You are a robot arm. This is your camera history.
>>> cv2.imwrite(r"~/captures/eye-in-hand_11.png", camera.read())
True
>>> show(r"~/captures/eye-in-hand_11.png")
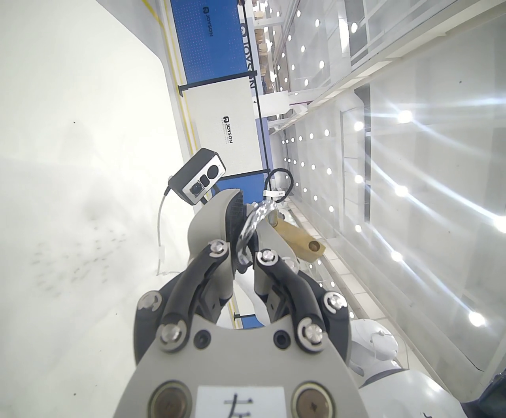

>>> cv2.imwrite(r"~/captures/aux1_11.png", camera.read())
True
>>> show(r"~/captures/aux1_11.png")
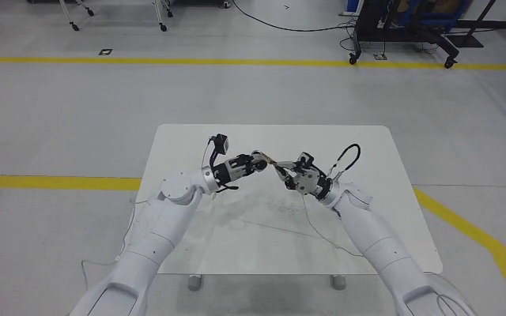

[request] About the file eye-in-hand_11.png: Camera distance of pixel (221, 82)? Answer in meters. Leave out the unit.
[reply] 2.47
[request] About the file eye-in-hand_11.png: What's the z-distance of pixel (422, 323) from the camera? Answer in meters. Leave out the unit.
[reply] 3.73
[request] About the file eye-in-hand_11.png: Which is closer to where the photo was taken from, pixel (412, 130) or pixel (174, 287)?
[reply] pixel (174, 287)
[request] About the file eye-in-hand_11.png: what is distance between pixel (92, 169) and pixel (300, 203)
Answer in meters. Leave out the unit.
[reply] 7.55
